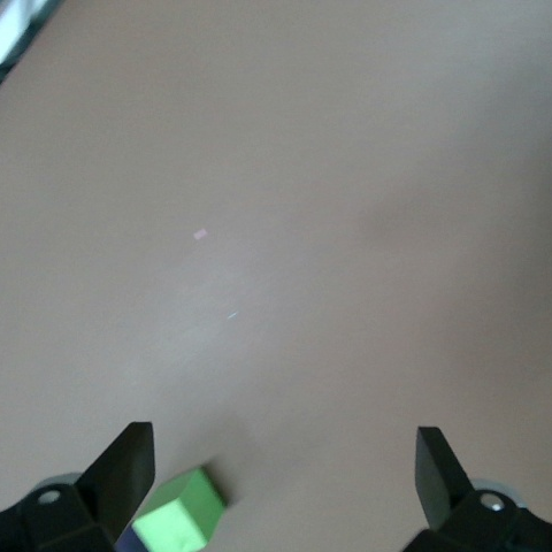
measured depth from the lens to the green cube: 461 mm
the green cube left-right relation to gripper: Left
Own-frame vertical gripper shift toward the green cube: Down
